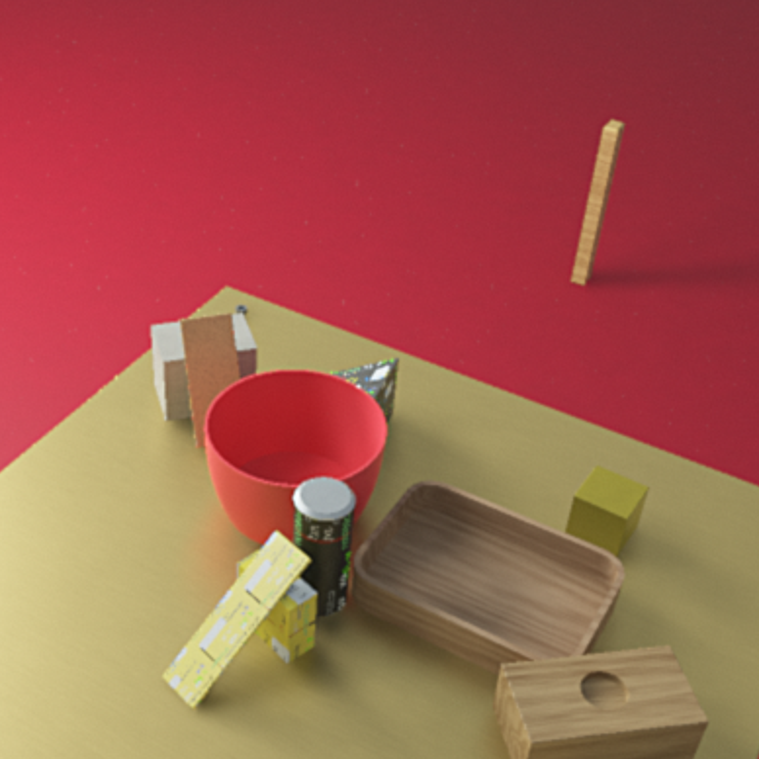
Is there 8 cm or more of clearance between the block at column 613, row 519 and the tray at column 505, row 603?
no
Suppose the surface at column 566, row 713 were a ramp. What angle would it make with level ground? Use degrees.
approx. 0°
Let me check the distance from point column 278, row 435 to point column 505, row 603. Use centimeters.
approx. 30 cm
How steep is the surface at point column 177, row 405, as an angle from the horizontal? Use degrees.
approx. 90°
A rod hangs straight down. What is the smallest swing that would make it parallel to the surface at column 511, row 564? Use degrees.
approx. 90°
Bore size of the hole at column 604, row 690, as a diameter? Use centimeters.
approx. 4 cm
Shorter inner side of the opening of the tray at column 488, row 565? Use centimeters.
approx. 15 cm
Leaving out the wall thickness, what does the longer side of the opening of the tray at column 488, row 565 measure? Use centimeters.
approx. 21 cm
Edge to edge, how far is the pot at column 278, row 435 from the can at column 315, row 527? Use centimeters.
approx. 2 cm
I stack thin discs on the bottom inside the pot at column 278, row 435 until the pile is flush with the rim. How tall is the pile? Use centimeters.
approx. 10 cm
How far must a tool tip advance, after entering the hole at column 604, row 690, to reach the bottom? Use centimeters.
approx. 1 cm
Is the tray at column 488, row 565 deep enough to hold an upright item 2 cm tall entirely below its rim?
yes
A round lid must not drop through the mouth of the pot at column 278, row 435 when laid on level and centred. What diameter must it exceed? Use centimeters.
approx. 17 cm
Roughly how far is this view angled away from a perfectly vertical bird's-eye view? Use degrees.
approx. 52°
